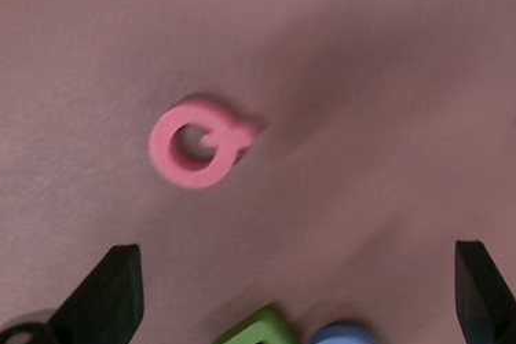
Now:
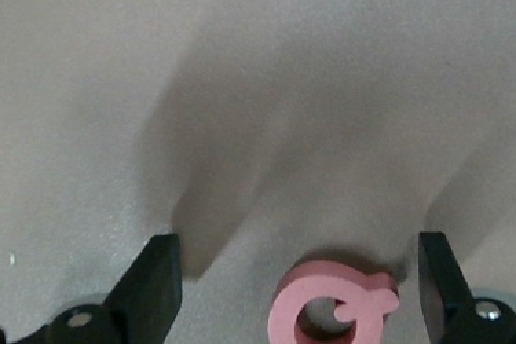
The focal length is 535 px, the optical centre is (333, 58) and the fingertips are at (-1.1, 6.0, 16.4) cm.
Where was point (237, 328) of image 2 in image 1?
[129, 135]
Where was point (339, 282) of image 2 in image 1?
[213, 116]
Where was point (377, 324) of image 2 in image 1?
[232, 153]
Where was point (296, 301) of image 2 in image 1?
[176, 121]
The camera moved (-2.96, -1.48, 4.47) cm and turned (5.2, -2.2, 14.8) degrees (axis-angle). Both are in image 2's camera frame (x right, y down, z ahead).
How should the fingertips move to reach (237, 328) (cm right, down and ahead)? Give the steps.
In image 1: (129, 135)
Lens distortion: small
Corrected for the turn = (129, 135) rotated by (-5.2, 2.2, -14.8) degrees = (181, 231)
Disparity in y = 231 - 328 = -97 px
Pixels from centre = 231 - 58 = 173 px
Depth = (focal length * move down - pixels from centre * move ahead) / disparity = (535 * (-1.48) - 173 * 4.47) / (-97) = (-791.8 - 773.31) / (-97) = -1565.11 / (-97) = 16.1 cm
Right of the camera = (x - centre x) * depth / focal length = (237 - 333) * 16.1 / 535 = -2.9 cm
Down from the camera = (y - centre y) * depth / focal length = (328 - 58) * 16.1 / 535 = 8.1 cm
From the fingertips = (right, down, depth) - fingertips = (-2.9, 8.1, 16.1) - (-1.1, 6.0, 16.4) = (-1.8, 2.1, -0.3) cm
Between the fingers? no
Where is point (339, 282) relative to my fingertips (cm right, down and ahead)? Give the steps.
In image 1: (213, 116)
Lens distortion: small
Corrected for the turn = (213, 116) rotated by (-5.2, 2.2, -14.8) degrees = (258, 191)
Disparity in y = 191 - 282 = -91 px
Pixels from centre = 191 - 58 = 133 px
Depth = (focal length * move down - pixels from centre * move ahead) / disparity = (535 * (-1.48) - 133 * 4.47) / (-91) = (-791.8 - 594.51) / (-91) = -1386.31 / (-91) = 15.2 cm
Right of the camera = (x - centre x) * depth / focal length = (339 - 333) * 15.2 / 535 = 0.2 cm
Down from the camera = (y - centre y) * depth / focal length = (282 - 58) * 15.2 / 535 = 6.4 cm
From the fingertips = (right, down, depth) - fingertips = (0.2, 6.4, 15.2) - (-1.1, 6.0, 16.4) = (1.3, 0.4, -1.2) cm
Between the fingers? yes
